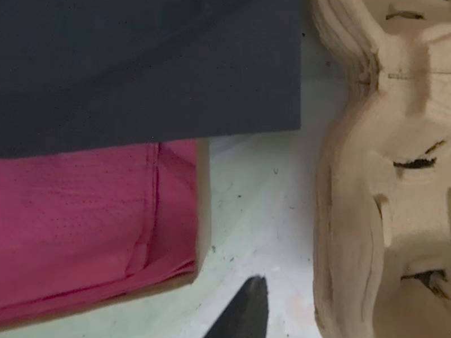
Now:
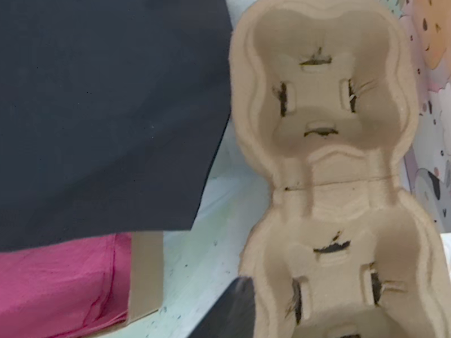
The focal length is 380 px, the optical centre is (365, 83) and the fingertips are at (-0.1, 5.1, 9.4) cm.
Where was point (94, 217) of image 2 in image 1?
[128, 118]
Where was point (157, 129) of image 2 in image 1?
[213, 5]
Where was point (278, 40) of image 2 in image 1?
out of view
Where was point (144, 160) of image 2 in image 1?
[204, 43]
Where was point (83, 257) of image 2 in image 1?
[114, 178]
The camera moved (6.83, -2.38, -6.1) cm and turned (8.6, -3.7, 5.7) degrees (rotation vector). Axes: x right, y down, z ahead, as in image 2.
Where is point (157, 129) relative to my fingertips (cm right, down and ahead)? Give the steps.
Match in image 1: (213, 5)
Lens distortion: small
Corrected for the turn = (213, 5) rotated by (-8.6, 3.7, -5.7) degrees = (239, 78)
Disparity in x = 239 - 157 = 82 px
Pixels from centre = 239 - 365 = -126 px
Depth = (focal length * move right - pixels from centre * move ahead) / disparity = (380 * 6.83 - (-126) * (-6.1)) / 82 = (2595.4 - 768.6) / 82 = 1826.8 / 82 = 22.3 cm
Right of the camera ≈ -12.2 cm
Down from the camera ≈ 2.5 cm
Offset = (right, down, depth) - fingertips = (-12.2, 2.5, 22.3) - (-0.1, 5.1, 9.4) = (-12.1, -2.6, 12.9) cm
Between the fingers? no
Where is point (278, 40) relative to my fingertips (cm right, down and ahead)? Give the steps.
Match in image 1: out of view, so can't triangulate
Depth ≈ 24.1 cm
Right of the camera = (x - centre x) * depth / focal length = (278 - 365) * 24.1 / 380 = -5.5 cm
Down from the camera = (y - centre y) * depth / focal length = (40 - 83) * 24.1 / 380 = -2.7 cm
Offset = (right, down, depth) - fingertips = (-5.5, -2.7, 24.1) - (-0.1, 5.1, 9.4) = (-5.4, -7.8, 14.7) cm
Between the fingers? no
